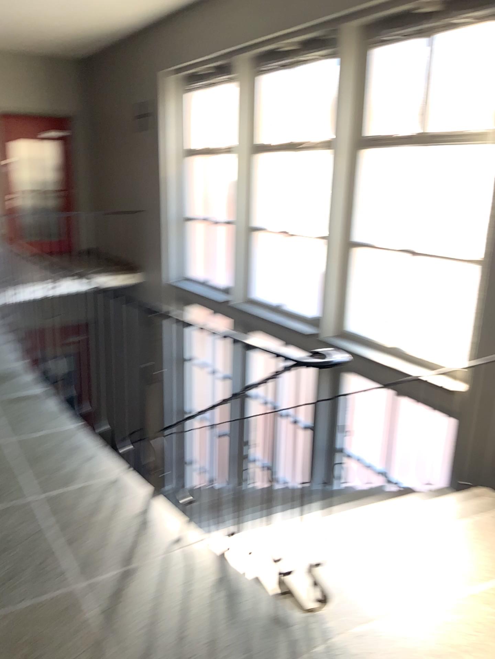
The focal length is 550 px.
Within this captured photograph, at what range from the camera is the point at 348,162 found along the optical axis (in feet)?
15.5

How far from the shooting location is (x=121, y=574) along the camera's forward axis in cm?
209

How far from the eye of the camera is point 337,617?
1.90m

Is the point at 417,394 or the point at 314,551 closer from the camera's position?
the point at 314,551

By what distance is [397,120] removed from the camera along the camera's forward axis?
14.9 feet

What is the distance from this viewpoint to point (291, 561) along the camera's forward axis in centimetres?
221

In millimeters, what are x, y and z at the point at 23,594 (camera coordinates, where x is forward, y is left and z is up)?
(1977, 809, -960)

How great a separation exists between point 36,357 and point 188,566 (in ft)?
6.98

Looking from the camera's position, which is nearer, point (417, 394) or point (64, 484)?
point (64, 484)

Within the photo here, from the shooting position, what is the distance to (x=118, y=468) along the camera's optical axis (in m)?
2.83

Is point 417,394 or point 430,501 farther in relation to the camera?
point 417,394

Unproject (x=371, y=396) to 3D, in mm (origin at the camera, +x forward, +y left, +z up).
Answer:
(4840, -1078, -606)

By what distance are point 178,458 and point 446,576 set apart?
3.87ft

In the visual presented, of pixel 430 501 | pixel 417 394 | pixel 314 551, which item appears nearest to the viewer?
pixel 314 551

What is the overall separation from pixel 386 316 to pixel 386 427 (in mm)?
968

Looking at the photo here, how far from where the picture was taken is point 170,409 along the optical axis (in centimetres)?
238

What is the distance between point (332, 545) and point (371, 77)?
12.8ft

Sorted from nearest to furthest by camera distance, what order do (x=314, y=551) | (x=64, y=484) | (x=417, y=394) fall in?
(x=314, y=551), (x=64, y=484), (x=417, y=394)

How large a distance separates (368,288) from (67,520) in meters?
3.22

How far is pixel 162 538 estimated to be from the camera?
230cm

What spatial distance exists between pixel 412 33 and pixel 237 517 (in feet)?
12.2

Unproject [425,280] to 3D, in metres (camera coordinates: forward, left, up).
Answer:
(4.38, -1.40, 0.37)

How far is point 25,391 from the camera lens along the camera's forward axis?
149 inches
